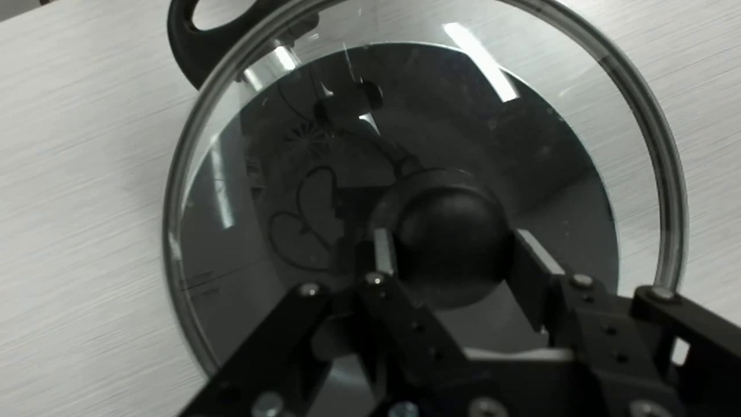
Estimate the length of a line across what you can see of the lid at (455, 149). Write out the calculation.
True span ≈ 24.4 cm
Edges: (166, 202), (660, 112)
Span in pixels = √((660 − 166)² + (202 − 112)²) = 502 px
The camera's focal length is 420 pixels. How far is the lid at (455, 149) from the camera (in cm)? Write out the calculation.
Depth = focal length × true span / span in pixels = 420 × 24.4 / 502 = 20.4 cm
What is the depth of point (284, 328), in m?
0.10
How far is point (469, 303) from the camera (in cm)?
16.2
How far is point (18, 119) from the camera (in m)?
0.33
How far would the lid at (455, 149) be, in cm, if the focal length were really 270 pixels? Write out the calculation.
Depth = focal length × true span / span in pixels = 270 × 24.4 / 502 = 13.1 cm
